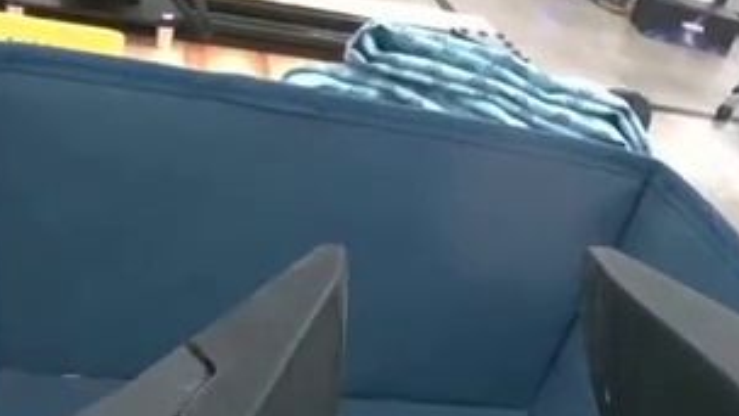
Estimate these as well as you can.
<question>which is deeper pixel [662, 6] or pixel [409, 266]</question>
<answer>pixel [662, 6]</answer>
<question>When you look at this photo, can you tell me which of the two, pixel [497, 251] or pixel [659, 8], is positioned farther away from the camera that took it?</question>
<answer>pixel [659, 8]</answer>
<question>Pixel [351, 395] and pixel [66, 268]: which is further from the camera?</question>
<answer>pixel [351, 395]</answer>
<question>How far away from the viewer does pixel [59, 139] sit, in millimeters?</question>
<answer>around 280 mm</answer>
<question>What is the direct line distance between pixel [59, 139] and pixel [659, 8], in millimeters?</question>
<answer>around 3955 mm</answer>
